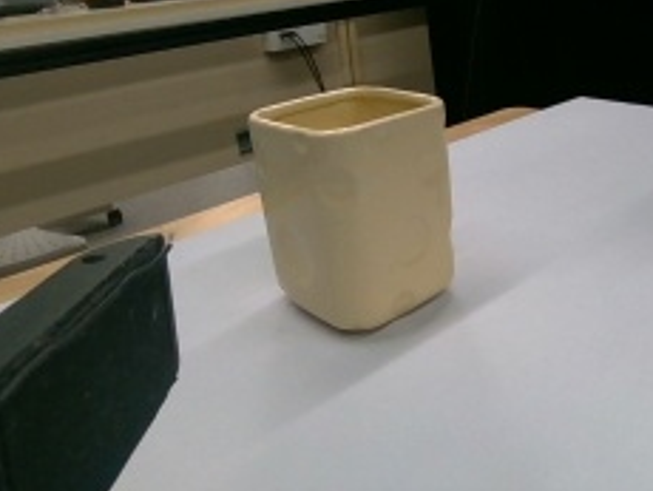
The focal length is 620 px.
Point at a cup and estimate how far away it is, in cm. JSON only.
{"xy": [356, 208], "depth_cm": 28.4}
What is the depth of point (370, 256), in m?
0.297
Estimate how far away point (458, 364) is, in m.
0.289
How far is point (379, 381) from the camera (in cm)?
28.2
